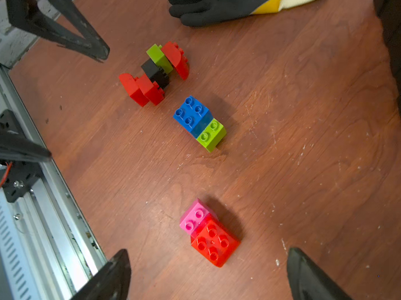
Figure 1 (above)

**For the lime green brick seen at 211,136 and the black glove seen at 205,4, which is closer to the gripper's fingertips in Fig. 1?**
the lime green brick

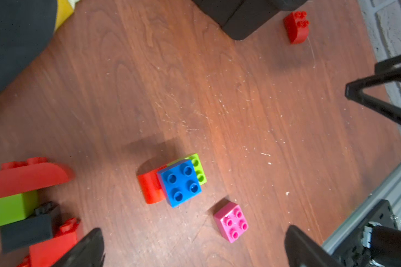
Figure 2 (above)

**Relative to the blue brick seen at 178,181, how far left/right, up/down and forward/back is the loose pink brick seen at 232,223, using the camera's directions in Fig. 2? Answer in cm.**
right 6.0 cm, down 6.4 cm and forward 5.7 cm

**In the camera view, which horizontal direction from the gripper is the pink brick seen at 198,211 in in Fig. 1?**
left

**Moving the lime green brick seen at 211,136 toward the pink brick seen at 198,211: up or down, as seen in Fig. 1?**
down

